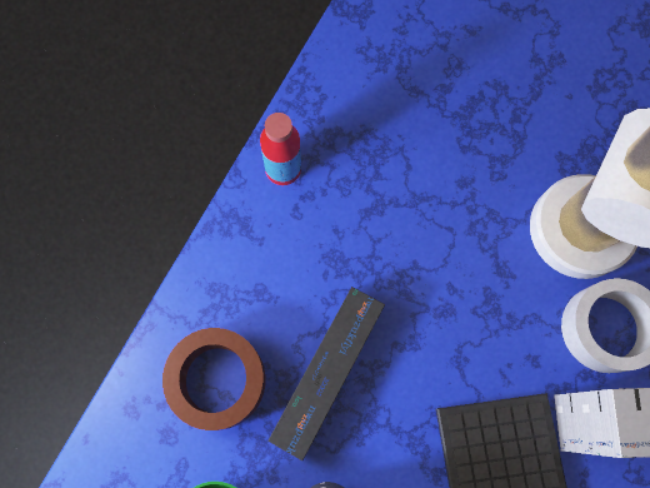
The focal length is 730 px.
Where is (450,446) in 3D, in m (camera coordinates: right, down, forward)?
(0.143, 0.231, 0.840)

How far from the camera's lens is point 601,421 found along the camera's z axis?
0.730m

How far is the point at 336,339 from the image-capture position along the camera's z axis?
2.768ft

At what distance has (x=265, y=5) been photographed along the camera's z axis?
1967 mm

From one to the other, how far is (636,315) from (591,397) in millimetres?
178

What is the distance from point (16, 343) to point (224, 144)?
707 mm

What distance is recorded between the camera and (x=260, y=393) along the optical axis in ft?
2.683

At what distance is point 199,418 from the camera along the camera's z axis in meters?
0.808

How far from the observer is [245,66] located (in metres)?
1.923

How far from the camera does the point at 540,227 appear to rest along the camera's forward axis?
88.1cm

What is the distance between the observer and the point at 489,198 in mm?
925

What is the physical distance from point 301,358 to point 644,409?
373mm

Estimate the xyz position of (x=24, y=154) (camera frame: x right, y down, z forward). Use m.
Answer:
(-0.778, -0.231, 1.855)

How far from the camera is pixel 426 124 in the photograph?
37.28 inches

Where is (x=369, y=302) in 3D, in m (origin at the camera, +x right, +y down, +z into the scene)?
(0.052, 0.068, 0.855)
